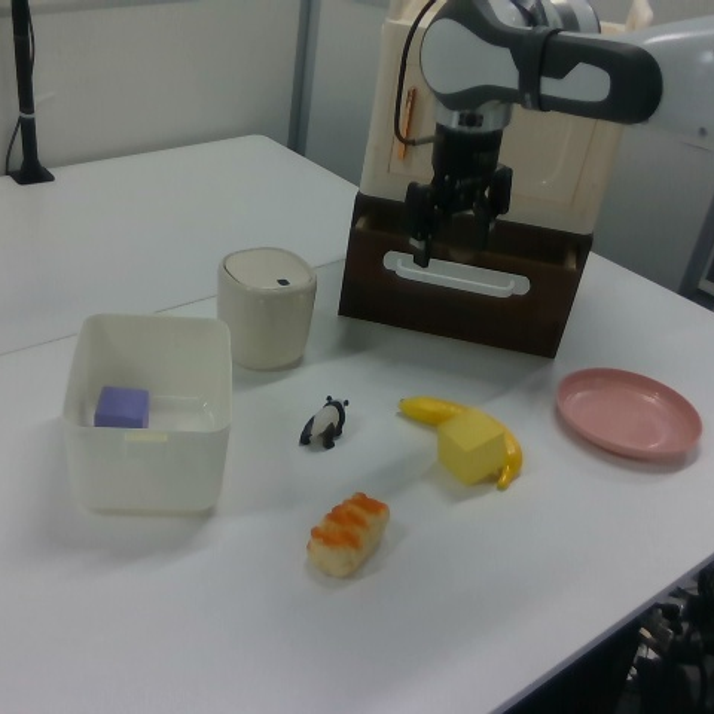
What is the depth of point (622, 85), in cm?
71.0
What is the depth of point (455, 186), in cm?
104.0
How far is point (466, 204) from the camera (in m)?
1.06
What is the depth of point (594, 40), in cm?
73.1
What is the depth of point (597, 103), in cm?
73.2
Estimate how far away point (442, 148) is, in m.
1.01
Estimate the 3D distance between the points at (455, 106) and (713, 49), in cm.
24.4
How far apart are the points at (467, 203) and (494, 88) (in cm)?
26.4
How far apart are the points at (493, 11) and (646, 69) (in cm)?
18.0
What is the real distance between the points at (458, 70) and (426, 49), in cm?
4.5
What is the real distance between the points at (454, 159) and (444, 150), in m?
0.02
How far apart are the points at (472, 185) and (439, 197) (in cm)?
4.7
